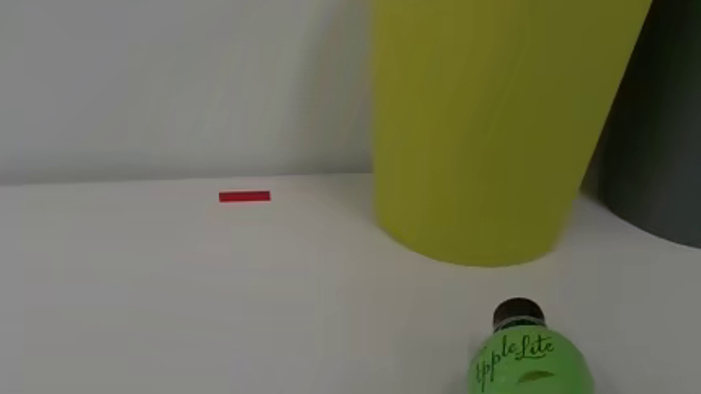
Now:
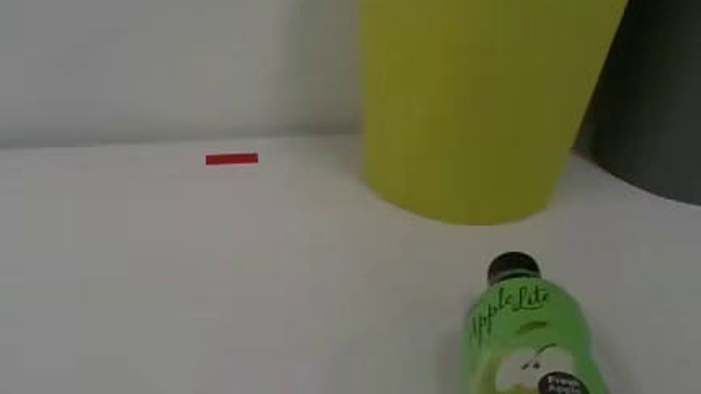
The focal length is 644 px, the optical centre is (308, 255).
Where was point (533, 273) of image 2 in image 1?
[537, 321]
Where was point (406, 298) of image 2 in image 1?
[412, 340]
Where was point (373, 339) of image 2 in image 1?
[379, 381]
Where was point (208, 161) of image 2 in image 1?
[221, 198]
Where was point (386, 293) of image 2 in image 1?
[393, 335]
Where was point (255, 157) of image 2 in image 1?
[268, 195]
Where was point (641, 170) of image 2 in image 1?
[647, 215]
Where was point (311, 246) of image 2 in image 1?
[320, 285]
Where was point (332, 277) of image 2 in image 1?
[340, 317]
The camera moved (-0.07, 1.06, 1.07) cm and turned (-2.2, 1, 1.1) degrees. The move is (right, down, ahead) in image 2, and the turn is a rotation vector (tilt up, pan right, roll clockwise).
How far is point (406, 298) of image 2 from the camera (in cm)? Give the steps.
In image 1: (412, 340)
Lens distortion: small
Without the rotation = (412, 340) rotated by (2.2, -1, -1.1) degrees = (401, 313)
Disparity in y = 313 - 298 = 15 px
Pixels from centre = 313 - 255 = 58 px
Depth = (focal length * move down - pixels from centre * move ahead) / disparity = (644 * 1.06 - 58 * 1.07) / 15 = (682.64 - 62.06) / 15 = 620.58 / 15 = 41.4 cm
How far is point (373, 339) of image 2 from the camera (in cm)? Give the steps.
In image 1: (379, 381)
Lens distortion: small
Without the rotation = (379, 381) rotated by (2.2, -1, -1.1) degrees = (369, 354)
Disparity in y = 354 - 339 = 15 px
Pixels from centre = 354 - 255 = 99 px
Depth = (focal length * move down - pixels from centre * move ahead) / disparity = (644 * 1.06 - 99 * 1.07) / 15 = (682.64 - 105.93) / 15 = 576.71 / 15 = 38.4 cm
